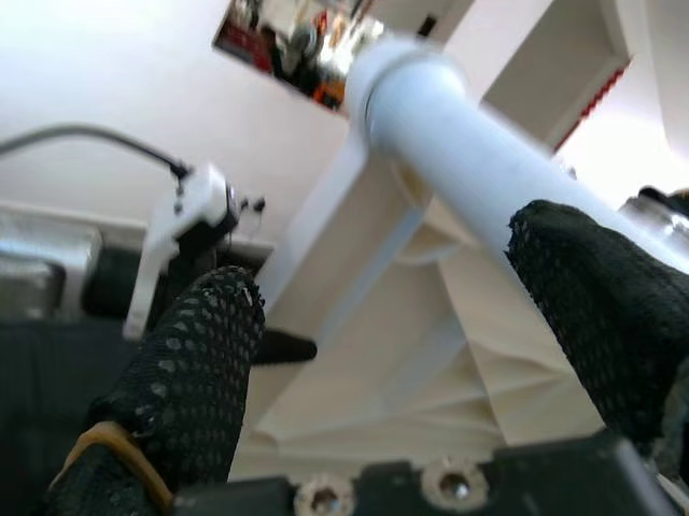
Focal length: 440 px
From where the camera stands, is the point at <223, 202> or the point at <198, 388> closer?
the point at <198, 388>
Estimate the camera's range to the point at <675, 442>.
5.8 centimeters
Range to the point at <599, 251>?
7.4 centimeters
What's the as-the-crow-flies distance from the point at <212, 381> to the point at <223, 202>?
16.6 centimeters
